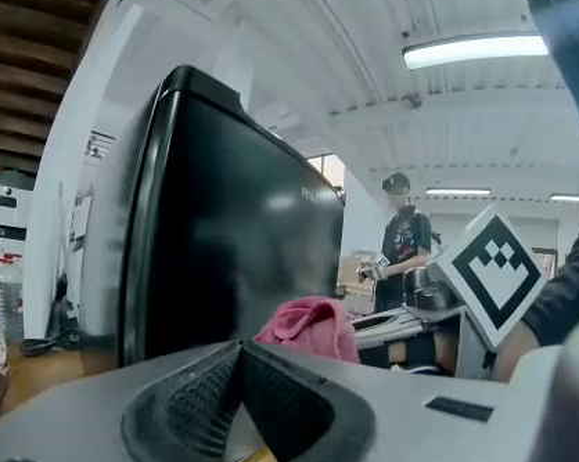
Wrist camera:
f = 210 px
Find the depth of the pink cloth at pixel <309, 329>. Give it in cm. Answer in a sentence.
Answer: The pink cloth at pixel <309, 329> lies at roughly 13.6 cm from the camera.
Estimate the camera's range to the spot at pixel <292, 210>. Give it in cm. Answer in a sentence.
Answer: From the viewpoint of this photo, the spot at pixel <292, 210> is 27.1 cm away.
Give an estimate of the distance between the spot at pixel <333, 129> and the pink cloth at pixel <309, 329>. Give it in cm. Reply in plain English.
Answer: Straight-line distance, the spot at pixel <333, 129> to the pink cloth at pixel <309, 329>: 290.8 cm.
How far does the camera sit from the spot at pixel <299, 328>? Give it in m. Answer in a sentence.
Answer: The camera is separated from the spot at pixel <299, 328> by 0.138 m.
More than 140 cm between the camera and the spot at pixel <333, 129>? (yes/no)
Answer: yes
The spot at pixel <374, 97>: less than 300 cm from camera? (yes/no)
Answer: yes
